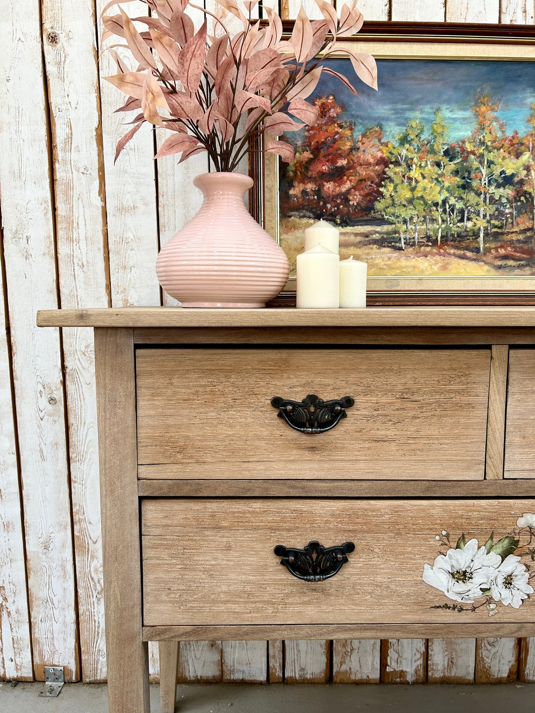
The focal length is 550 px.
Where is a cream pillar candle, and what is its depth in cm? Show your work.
Pixel: (318, 278)
Endpoints: (317, 306), (319, 244)
Apparent size = sqrt((319 - 317)**2 + (306 - 244)**2) = 62 px
Actual size ~ 8.5 cm
Depth = focal length * actual size / apparent size = 550 * 8.5 / 62 = 75.4 cm
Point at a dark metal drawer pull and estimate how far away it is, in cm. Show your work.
Pixel: (314, 560)
Endpoints: (280, 562), (347, 558)
Apparent size = sqrt((347 - 280)**2 + (562 - 558)**2) = 67 px
Actual size ~ 8.5 cm
Depth = focal length * actual size / apparent size = 550 * 8.5 / 67 = 69.8 cm
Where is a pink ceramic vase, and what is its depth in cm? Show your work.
Pixel: (222, 252)
Endpoints: (222, 306), (223, 172)
Apparent size = sqrt((223 - 222)**2 + (306 - 172)**2) = 134 px
Actual size ~ 18.8 cm
Depth = focal length * actual size / apparent size = 550 * 18.8 / 134 = 77.2 cm
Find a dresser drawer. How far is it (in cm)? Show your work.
Pixel: (361, 445)
Endpoints: (139, 413), (484, 413)
Apparent size = 484 - 139 = 345 px
Actual size ~ 43.5 cm
Depth = focal length * actual size / apparent size = 550 * 43.5 / 345 = 69.3 cm
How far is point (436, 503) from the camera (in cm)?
70.0
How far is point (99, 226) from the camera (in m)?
1.075
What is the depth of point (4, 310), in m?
1.100
